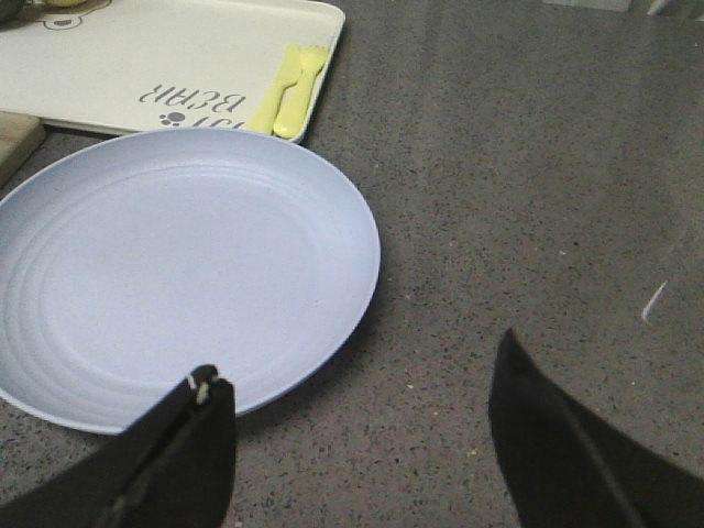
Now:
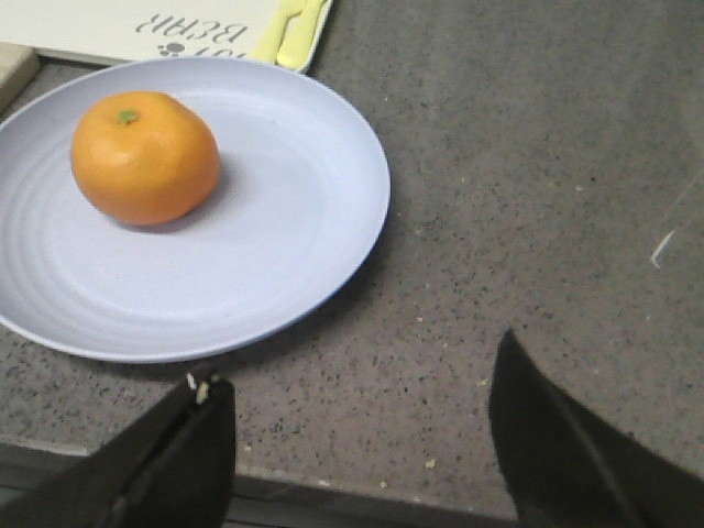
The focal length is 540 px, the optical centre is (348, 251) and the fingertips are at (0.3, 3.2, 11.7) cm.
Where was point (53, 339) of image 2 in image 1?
[49, 411]
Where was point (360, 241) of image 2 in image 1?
[352, 308]
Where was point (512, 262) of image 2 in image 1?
[499, 327]
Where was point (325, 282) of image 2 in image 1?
[317, 350]
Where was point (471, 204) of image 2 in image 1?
[459, 268]
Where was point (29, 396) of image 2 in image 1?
[22, 470]
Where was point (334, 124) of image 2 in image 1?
[327, 192]
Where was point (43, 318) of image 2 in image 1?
[40, 390]
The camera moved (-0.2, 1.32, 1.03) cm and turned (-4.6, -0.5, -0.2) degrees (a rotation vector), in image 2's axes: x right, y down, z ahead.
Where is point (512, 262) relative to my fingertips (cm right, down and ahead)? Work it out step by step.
In image 1: (499, 327)
Lens distortion: small
With the camera's turn undone = (499, 327) rotated by (4.6, 0.5, 0.2) degrees = (503, 284)
Shift in y = 284 - 262 = 22 px
Pixels from centre = 284 - 251 = 33 px
Depth = (focal length × move down - pixels from centre × move ahead) / shift = (540 × 1.32 - 33 × 1.03) / 22 = (712.8 - 33.99) / 22 = 678.81 / 22 = 30.9 cm
Right of the camera = (x - centre x) × depth / focal length = (512 - 348) × 30.9 / 540 = 9.4 cm
Down from the camera = (y - centre y) × depth / focal length = (262 - 251) × 30.9 / 540 = 0.6 cm
From the fingertips = (right, down, depth) - fingertips = (9.4, 0.6, 30.9) - (0.3, 3.2, 11.7) = (9.1, -2.6, 19.2) cm
Between the fingers? no
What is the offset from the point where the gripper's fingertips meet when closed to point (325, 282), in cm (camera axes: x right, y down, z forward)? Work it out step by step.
In image 1: (317, 350)
Lens distortion: small
With the camera's turn undone = (317, 350) rotated by (4.6, 0.5, 0.2) degrees = (322, 306)
Shift in y = 306 - 282 = 24 px
Pixels from centre = 306 - 251 = 55 px
Depth = (focal length × move down - pixels from centre × move ahead) / shift = (540 × 1.32 - 55 × 1.03) / 24 = (712.8 - 56.65) / 24 = 656.15 / 24 = 27.3 cm
Right of the camera = (x - centre x) × depth / focal length = (325 - 348) × 27.3 / 540 = -1.2 cm
Down from the camera = (y - centre y) × depth / focal length = (282 - 251) × 27.3 / 540 = 1.6 cm
From the fingertips = (right, down, depth) - fingertips = (-1.2, 1.6, 27.3) - (0.3, 3.2, 11.7) = (-1.5, -1.6, 15.6) cm
Between the fingers? no
